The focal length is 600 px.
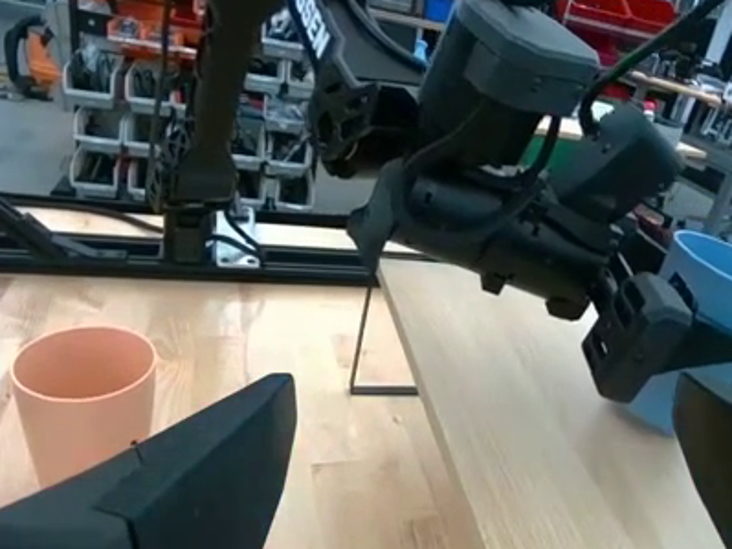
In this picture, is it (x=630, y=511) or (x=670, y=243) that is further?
(x=670, y=243)

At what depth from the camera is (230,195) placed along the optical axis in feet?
2.28

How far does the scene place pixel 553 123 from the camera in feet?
0.90

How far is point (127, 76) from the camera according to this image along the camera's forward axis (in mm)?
2115

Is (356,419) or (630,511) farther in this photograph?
(356,419)

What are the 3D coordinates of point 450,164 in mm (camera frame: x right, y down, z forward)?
(42, -54, 292)

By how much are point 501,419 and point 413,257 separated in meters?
0.23

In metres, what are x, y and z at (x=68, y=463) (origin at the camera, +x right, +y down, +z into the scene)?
(-0.172, 0.110, 0.358)

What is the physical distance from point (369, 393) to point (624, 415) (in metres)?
0.28

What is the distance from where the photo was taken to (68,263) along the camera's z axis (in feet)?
2.27

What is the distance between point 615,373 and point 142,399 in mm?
269

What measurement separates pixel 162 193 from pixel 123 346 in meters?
0.32

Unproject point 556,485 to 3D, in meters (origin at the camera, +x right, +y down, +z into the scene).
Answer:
(0.101, 0.111, 0.300)

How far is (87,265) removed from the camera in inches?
27.36

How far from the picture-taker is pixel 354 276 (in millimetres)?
775

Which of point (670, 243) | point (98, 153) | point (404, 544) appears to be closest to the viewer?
point (670, 243)

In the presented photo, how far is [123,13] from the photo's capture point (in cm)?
216.7

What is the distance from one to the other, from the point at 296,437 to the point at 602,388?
31.3cm

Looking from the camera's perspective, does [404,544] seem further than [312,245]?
No

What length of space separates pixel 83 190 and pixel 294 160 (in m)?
0.78

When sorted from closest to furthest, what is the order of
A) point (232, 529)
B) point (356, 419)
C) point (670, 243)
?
point (232, 529) < point (670, 243) < point (356, 419)

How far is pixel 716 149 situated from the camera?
3.31m

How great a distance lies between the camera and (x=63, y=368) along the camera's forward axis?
387 millimetres
